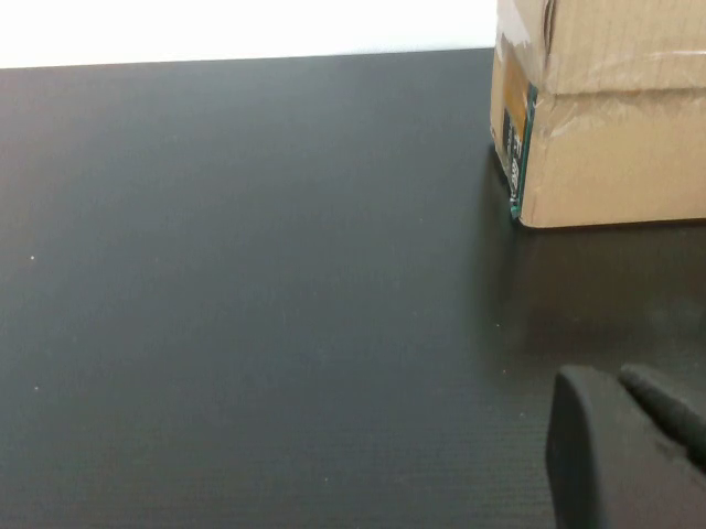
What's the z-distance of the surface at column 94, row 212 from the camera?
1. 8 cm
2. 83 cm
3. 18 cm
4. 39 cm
4
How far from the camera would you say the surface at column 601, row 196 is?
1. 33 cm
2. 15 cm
1
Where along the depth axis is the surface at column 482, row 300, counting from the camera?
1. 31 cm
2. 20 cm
1
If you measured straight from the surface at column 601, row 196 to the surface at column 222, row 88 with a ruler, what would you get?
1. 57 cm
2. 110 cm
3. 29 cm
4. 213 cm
3
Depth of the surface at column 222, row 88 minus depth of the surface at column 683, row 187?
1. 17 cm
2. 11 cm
1
